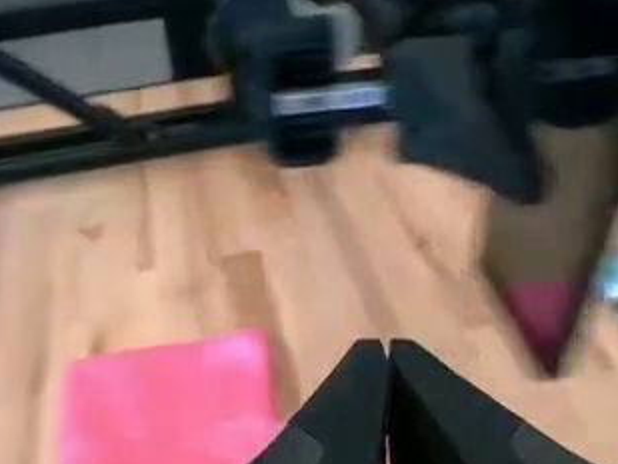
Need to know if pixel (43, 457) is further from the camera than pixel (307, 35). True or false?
True.

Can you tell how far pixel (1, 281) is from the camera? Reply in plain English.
From the lens, pixel (1, 281) is about 22.5 in away.

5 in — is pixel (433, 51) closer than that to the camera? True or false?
False.

